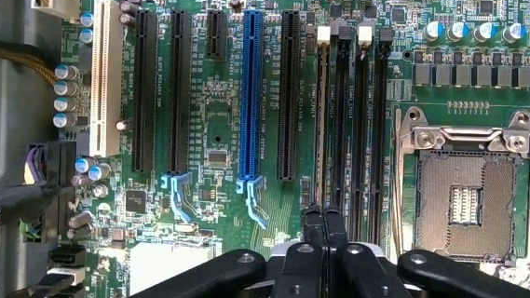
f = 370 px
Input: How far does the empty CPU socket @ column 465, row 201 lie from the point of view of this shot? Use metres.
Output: about 0.193 m
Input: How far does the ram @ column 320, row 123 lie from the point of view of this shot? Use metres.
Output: about 0.197 m
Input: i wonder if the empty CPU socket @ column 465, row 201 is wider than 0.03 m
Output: yes
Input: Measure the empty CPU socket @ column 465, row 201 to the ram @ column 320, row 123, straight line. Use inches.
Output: about 3.4 in
